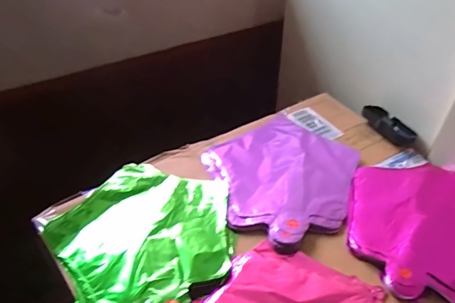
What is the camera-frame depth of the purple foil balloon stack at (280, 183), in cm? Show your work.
Edge pixels: (226, 214), (359, 155)
Real size parallel to the image plane: about 22.7 cm
Apparent size = sqrt((359 - 226)^2 + (214 - 155)^2) = 145 px
Focal length: about 400 px
Distance from the camera = focal length * real size / apparent size = 400 * 22.7 / 145 = 62.6 cm
